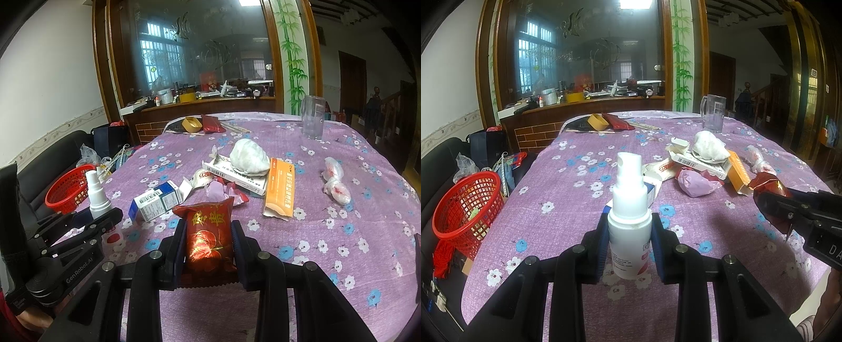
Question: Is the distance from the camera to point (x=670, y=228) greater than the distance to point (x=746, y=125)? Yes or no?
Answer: no

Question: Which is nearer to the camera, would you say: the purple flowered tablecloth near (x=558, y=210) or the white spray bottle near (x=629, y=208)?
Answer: white spray bottle

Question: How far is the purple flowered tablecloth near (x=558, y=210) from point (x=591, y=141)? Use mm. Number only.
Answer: 290

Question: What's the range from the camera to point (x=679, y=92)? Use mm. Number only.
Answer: 1010

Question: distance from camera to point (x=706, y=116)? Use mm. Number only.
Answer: 578

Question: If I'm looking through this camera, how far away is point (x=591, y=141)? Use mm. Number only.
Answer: 477

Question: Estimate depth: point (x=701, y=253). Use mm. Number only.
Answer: 167

